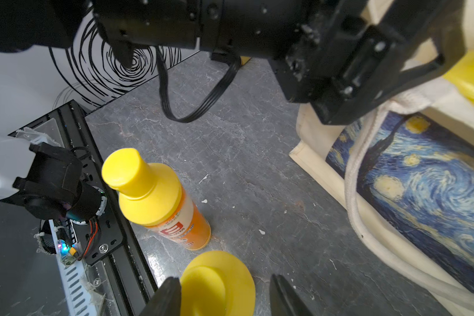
* **forward reach from the fingertips to the orange bottle seen at (156, 204):** 3 inches
* **hand lateral shift for the orange bottle seen at (156, 204):** left: 2 inches
